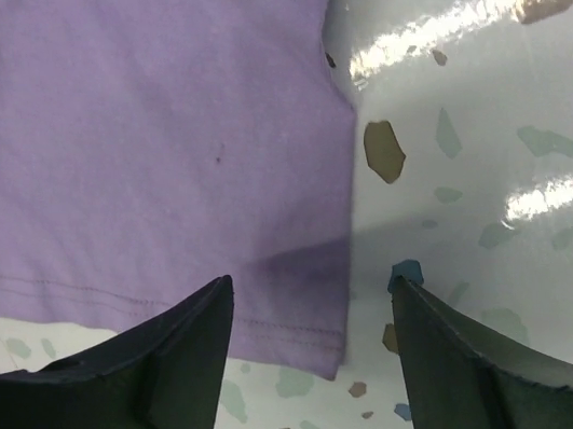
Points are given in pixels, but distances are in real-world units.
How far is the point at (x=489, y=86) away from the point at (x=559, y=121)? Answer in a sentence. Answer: My estimate is 2 cm.
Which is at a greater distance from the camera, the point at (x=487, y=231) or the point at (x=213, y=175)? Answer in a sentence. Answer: It would be the point at (x=213, y=175).
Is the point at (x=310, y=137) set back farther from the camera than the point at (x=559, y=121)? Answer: Yes.
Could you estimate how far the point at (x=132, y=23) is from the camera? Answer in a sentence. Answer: That's 15 cm.
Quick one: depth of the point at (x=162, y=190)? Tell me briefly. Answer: Around 17 cm.
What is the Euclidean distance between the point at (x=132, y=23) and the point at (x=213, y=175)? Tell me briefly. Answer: Best guess: 6 cm.
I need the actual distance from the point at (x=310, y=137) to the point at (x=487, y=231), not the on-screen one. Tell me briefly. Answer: Best guess: 7 cm.
